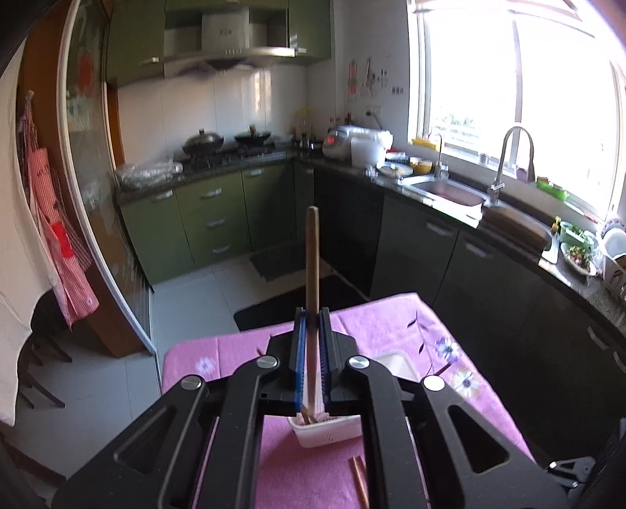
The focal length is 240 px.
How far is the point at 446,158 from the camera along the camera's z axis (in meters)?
1.206

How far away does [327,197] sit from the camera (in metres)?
1.479

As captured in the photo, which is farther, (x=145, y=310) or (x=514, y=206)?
(x=145, y=310)

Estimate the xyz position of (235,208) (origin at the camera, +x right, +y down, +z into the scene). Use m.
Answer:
(-0.539, -0.346, 1.649)

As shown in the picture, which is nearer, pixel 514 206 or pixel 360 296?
pixel 514 206

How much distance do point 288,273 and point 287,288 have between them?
0.567ft

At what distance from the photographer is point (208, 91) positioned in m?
1.519

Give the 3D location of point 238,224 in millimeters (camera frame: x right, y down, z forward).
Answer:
(-539, -236, 1723)

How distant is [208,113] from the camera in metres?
1.620

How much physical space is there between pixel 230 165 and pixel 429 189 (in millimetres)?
1250

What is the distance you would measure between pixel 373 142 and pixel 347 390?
1345mm

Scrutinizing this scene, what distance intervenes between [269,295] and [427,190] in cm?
117.9

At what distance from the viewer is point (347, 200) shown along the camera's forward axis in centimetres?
131.7

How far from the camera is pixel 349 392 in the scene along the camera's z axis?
0.069 m

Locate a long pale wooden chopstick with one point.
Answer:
[312,274]

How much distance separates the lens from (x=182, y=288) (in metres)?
1.642

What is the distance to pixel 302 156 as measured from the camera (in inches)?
63.64

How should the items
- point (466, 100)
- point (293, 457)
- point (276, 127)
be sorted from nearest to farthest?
point (293, 457)
point (466, 100)
point (276, 127)
